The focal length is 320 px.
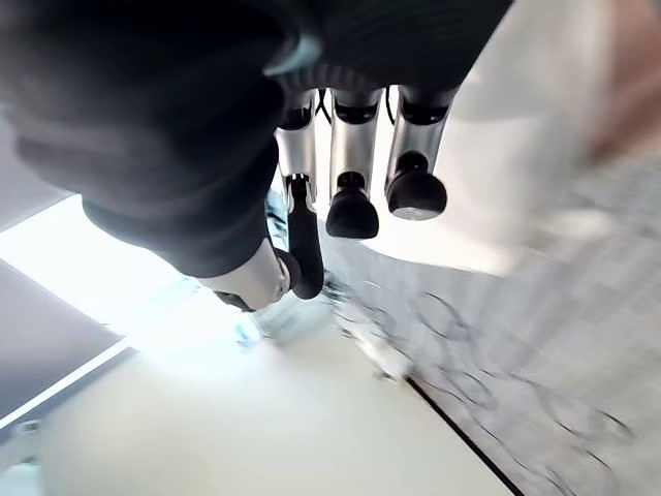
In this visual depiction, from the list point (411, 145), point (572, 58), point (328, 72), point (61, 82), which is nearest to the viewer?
point (61, 82)

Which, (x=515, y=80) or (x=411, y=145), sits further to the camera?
(x=515, y=80)

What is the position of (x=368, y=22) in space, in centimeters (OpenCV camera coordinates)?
(1.0, -4.7, 6.4)

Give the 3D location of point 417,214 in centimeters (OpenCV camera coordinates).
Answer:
(4.4, -2.1, 13.9)

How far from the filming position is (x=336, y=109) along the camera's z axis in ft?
0.449

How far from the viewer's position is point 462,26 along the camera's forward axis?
0.067 metres

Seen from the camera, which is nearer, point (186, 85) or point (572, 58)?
point (186, 85)

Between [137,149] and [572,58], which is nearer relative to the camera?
[137,149]

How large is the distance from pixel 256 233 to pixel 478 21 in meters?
0.076

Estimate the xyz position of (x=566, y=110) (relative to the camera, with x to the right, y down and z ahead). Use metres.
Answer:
(0.173, -0.106, 0.224)

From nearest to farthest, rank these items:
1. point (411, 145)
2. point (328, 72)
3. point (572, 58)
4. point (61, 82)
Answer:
point (61, 82) → point (328, 72) → point (411, 145) → point (572, 58)

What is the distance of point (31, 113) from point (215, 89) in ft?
0.100

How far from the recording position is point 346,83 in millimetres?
77

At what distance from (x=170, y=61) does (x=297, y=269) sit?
0.509 ft

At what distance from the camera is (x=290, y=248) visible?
221mm

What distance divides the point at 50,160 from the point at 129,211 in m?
0.017

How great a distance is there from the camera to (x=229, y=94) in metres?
0.060

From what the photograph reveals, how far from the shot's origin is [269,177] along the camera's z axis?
0.088 m

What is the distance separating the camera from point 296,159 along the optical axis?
0.497 feet

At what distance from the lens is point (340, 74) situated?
0.074m

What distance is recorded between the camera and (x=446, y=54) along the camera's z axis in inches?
2.86

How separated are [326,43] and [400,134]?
0.229 feet
